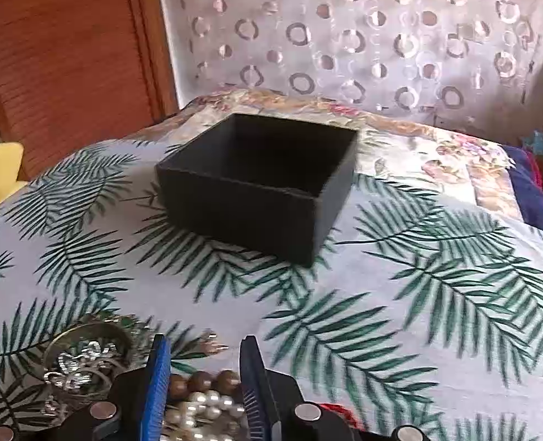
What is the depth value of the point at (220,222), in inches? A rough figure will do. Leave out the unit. 10
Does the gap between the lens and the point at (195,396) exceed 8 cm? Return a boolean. True
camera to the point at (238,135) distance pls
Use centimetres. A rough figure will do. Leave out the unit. 34
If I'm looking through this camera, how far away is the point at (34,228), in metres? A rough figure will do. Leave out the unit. 0.28
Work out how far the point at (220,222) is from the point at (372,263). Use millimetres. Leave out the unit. 116
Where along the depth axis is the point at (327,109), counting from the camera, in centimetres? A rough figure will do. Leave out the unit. 138
